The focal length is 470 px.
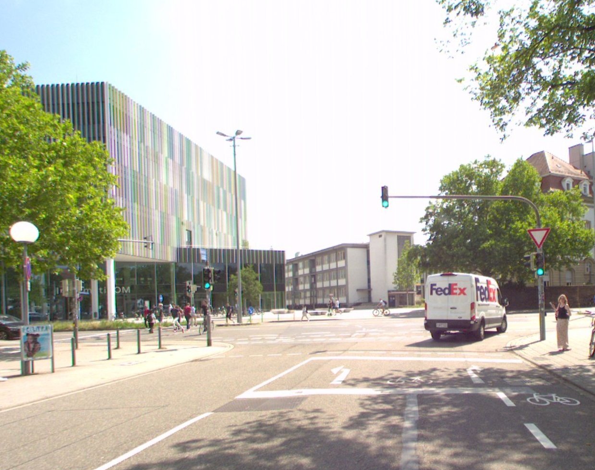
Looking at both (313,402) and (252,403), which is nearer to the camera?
(313,402)

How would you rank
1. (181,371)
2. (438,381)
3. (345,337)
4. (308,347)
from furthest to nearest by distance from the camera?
(345,337)
(308,347)
(181,371)
(438,381)

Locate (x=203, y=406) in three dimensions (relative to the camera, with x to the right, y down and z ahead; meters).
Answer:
(-1.41, 2.65, 7.49)

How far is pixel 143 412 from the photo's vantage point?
24.1ft

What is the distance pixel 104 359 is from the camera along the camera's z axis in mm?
16619

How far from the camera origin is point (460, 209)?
1881 inches

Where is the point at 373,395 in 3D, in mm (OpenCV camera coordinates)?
(1243, 2565, 7272)

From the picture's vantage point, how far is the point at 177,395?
885 cm

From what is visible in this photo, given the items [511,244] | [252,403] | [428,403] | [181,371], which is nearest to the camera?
[428,403]

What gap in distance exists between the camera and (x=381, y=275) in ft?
257

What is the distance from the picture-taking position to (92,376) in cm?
1262

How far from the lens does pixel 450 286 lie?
16.1 meters

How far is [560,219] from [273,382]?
136 ft

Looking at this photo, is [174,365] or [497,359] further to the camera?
[174,365]

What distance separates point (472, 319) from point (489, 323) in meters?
2.55

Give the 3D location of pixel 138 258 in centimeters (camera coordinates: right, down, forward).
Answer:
(-2018, 357, 6871)

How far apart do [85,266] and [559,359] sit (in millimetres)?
18095

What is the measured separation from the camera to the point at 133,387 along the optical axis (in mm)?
10412

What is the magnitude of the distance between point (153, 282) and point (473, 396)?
7068 centimetres

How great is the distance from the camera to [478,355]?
11928 mm

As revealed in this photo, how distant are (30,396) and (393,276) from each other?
231 ft

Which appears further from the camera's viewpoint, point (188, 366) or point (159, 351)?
point (159, 351)

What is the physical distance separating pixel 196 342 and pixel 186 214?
5894cm
